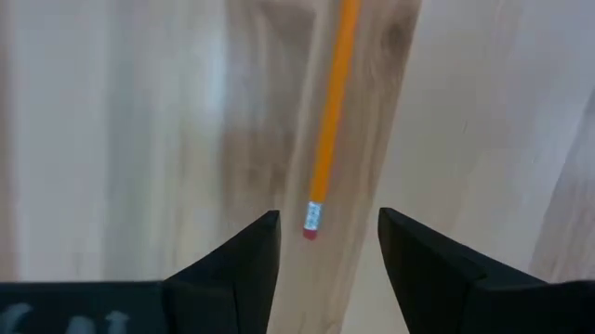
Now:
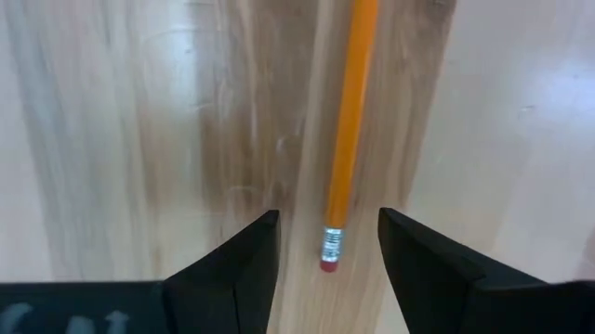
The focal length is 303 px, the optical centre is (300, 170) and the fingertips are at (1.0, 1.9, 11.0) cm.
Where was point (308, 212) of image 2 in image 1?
[296, 191]
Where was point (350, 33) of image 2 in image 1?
[333, 58]
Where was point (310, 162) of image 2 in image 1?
[299, 151]
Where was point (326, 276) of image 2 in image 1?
[308, 243]
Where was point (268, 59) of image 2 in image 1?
[275, 73]
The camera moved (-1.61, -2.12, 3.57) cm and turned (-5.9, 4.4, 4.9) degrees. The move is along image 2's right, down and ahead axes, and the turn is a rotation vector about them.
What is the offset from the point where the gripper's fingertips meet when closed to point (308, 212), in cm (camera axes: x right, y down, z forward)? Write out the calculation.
Same point in image 1: (296, 191)
Lens distortion: small
Without the rotation = (296, 191) rotated by (5.9, -4.4, -4.9) degrees = (273, 161)
Disparity in y = 161 - 212 = -51 px
Pixels from centre = 161 - 170 = -9 px
Depth = (focal length × move down - pixels from centre × move ahead) / disparity = (303 × (-2.12) - (-9) × 3.57) / (-51) = (-642.36 - (-32.13)) / (-51) = -610.23 / (-51) = 12.0 cm
Right of the camera = (x - centre x) × depth / focal length = (308 - 300) × 12.0 / 303 = 0.3 cm
Down from the camera = (y - centre y) × depth / focal length = (212 - 170) × 12.0 / 303 = 1.7 cm
From the fingertips = (right, down, depth) - fingertips = (0.3, 1.7, 12.0) - (1.0, 1.9, 11.0) = (-0.7, -0.2, 1.0) cm
Between the fingers? maybe
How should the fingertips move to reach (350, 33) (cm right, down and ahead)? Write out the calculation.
Same point in image 1: (333, 58)
Lens distortion: small
Without the rotation = (333, 58) rotated by (5.9, -4.4, -4.9) degrees = (299, 20)
Disparity in x = 299 - 350 = -51 px
Pixels from centre = 299 - 300 = -1 px
Depth = (focal length × move right - pixels from centre × move ahead) / disparity = (303 × (-1.61) - (-1) × 3.57) / (-51) = (-487.83 - (-3.57)) / (-51) = -484.26 / (-51) = 9.5 cm
Right of the camera = (x - centre x) × depth / focal length = (350 - 300) × 9.5 / 303 = 1.6 cm
Down from the camera = (y - centre y) × depth / focal length = (33 - 170) × 9.5 / 303 = -4.3 cm
From the fingertips = (right, down, depth) - fingertips = (1.6, -4.3, 9.5) - (1.0, 1.9, 11.0) = (0.6, -6.2, -1.5) cm
Between the fingers? no
